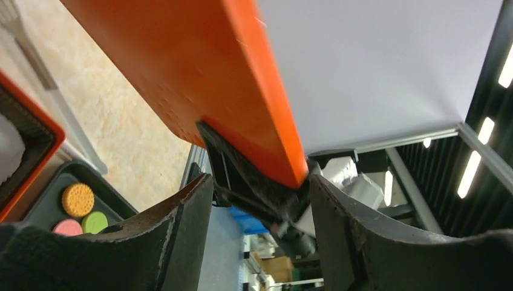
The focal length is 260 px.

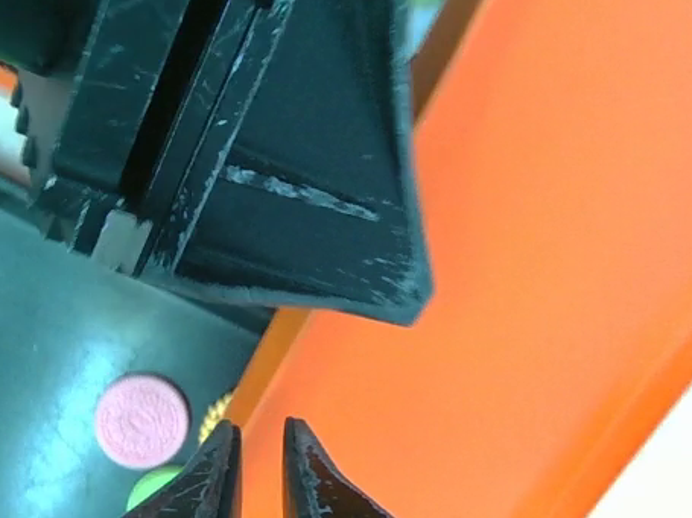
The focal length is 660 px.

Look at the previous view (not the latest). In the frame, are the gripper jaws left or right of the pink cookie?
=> Right.
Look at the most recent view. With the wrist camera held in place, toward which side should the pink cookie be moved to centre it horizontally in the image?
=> Right.
